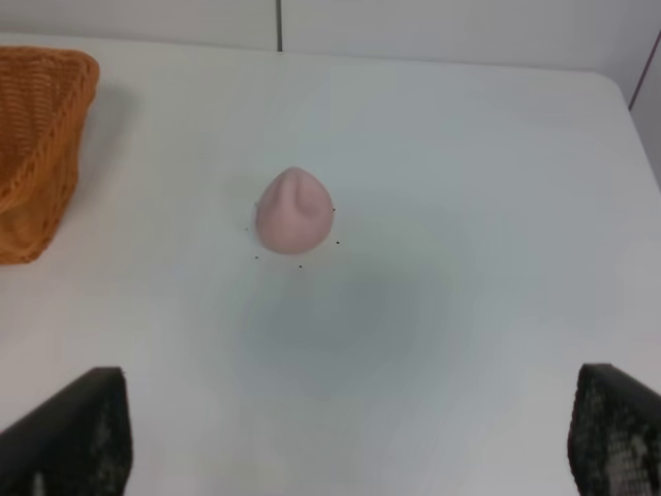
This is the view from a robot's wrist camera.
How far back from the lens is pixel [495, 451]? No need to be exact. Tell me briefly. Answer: Estimated at 38cm.
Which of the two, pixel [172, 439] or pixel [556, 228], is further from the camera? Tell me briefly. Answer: Pixel [556, 228] is more distant.
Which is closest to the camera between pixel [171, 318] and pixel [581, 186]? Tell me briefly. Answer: Pixel [171, 318], it seems.
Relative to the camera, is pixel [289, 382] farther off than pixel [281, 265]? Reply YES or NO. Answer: NO.
